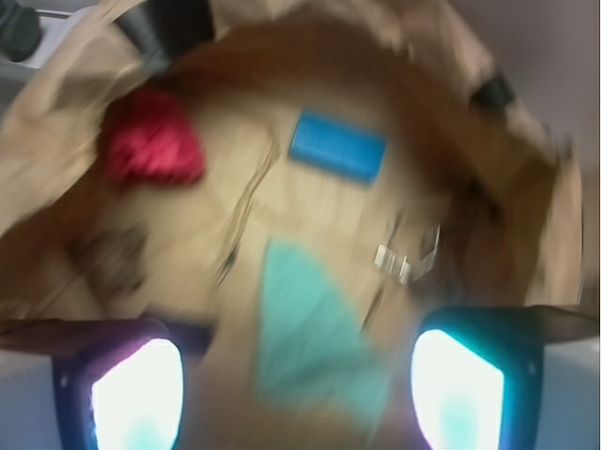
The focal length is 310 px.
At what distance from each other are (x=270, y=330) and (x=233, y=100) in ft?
0.543

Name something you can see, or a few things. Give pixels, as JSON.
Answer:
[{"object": "teal cloth", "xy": [315, 328]}]

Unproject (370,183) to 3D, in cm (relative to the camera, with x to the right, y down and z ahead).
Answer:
(6.3, -3.5, 23.1)

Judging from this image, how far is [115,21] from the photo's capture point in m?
0.111

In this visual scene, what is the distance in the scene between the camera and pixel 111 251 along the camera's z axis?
0.649 ft

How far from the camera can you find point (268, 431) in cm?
20.0

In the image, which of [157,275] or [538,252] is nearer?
[538,252]

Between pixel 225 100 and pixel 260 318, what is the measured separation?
0.157 meters

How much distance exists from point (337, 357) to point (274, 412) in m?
0.056

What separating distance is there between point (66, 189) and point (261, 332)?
0.146m

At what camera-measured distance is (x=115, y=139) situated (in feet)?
0.537

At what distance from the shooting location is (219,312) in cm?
20.8

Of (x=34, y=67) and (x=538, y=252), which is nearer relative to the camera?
(x=538, y=252)

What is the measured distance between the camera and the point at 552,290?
12.3 centimetres

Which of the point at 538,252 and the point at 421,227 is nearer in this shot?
the point at 538,252

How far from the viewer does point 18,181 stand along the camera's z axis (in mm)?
100

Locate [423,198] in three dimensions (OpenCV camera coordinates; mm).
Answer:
(105, -24, 233)

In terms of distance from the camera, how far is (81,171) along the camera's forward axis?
0.369ft
